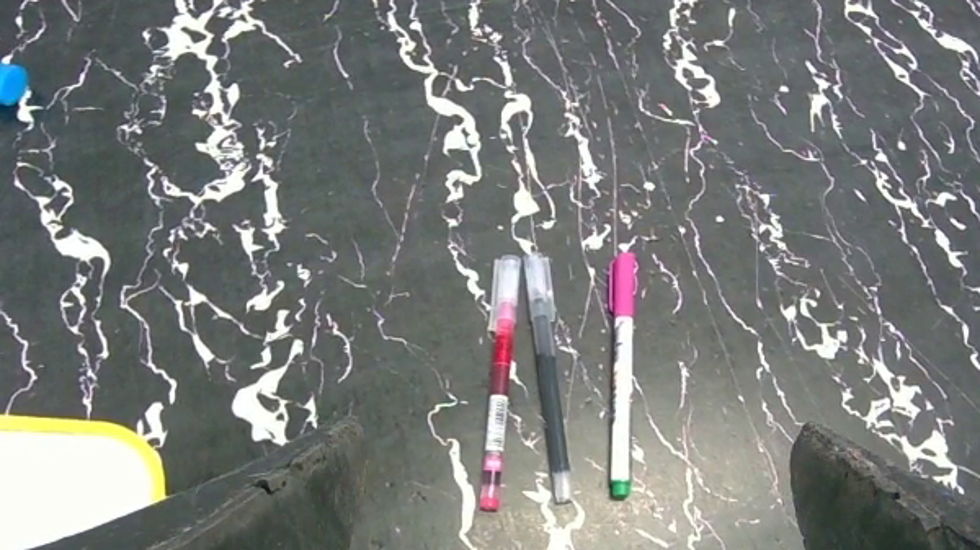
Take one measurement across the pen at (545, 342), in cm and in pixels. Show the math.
Actual span ≈ 14.0 cm
Edge pixels: (535, 253), (565, 501)
Span in the image = √((565 - 535)² + (501 - 253)²) = 250 px
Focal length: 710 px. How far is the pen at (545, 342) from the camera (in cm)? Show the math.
Distance from the camera = focal length · actual span / span in the image = 710 · 14.0 / 250 = 39.8 cm
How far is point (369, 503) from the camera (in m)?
0.348
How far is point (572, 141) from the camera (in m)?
0.450
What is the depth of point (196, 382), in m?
0.359
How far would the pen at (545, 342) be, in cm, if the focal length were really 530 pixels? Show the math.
Distance from the camera = focal length · actual span / span in the image = 530 · 14.0 / 250 = 29.7 cm
